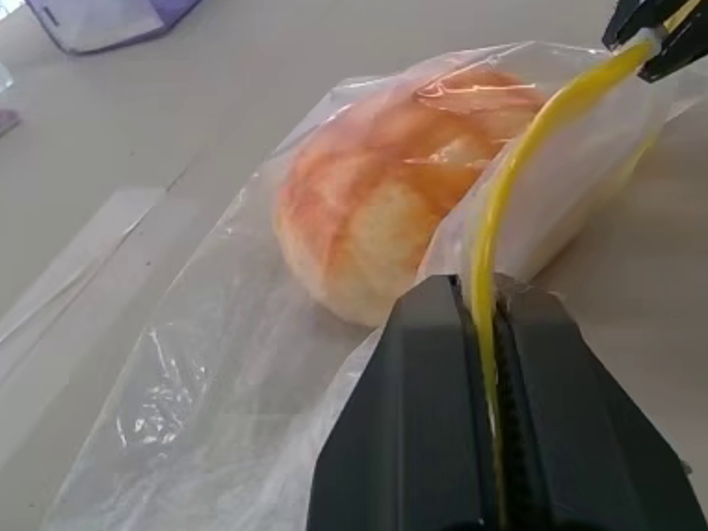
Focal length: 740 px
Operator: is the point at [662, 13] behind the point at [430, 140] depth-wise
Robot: No.
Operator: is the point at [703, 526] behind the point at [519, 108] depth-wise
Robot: No.
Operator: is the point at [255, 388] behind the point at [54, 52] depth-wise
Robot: No.
